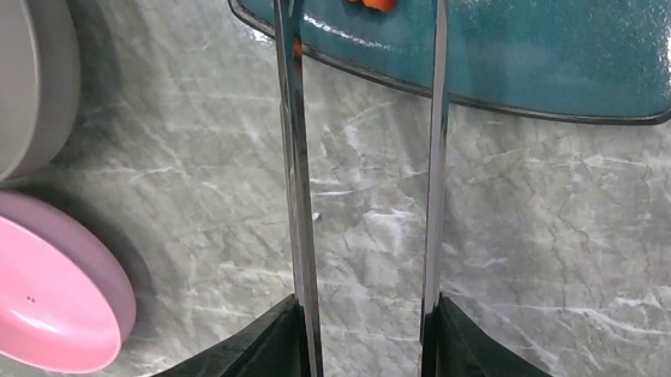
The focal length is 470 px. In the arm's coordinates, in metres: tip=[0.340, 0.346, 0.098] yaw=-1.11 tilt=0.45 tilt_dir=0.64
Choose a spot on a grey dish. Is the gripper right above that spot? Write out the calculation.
Grey dish: at (35, 55)
Going straight down, the gripper lands at: (390, 212)
Error right in the picture ~ -0.118 m
Error up in the picture ~ 0.072 m
Picture right, in the arm's axes = (cos(yaw), sin(yaw)) = (cos(-1.11), sin(-1.11)) = (0.445, -0.896)
Picture up, in the arm's axes = (-sin(yaw), cos(yaw)) = (0.896, 0.445)
Move = error right * picture right + error up * picture up = -0.118 * (0.445, -0.896) + 0.072 * (0.896, 0.445) = (0.012, 0.138) m
Goal = tip + move = (0.340, 0.346) + (0.012, 0.138) = (0.352, 0.484) m
Length of the move = sqrt(0.012**2 + 0.138**2) = 0.139 m
Lined up (within 0.02 m)? 0.139 >= 0.02, so no
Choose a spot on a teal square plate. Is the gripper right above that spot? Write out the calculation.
Teal square plate: at (585, 41)
Going straight down, the gripper lands at: (390, 212)
Error right in the picture ~ 0.072 m
Error up in the picture ~ 0.075 m
Picture right, in the arm's axes = (cos(yaw), sin(yaw)) = (cos(-1.11), sin(-1.11)) = (0.445, -0.896)
Picture up, in the arm's axes = (-sin(yaw), cos(yaw)) = (0.896, 0.445)
Move = error right * picture right + error up * picture up = 0.072 * (0.445, -0.896) + 0.075 * (0.896, 0.445) = (0.099, -0.031) m
Goal = tip + move = (0.340, 0.346) + (0.099, -0.031) = (0.439, 0.315) m
Length of the move = sqrt(0.099**2 + (-0.031)**2) = 0.104 m
Lined up (within 0.02 m)? 0.104 >= 0.02, so no
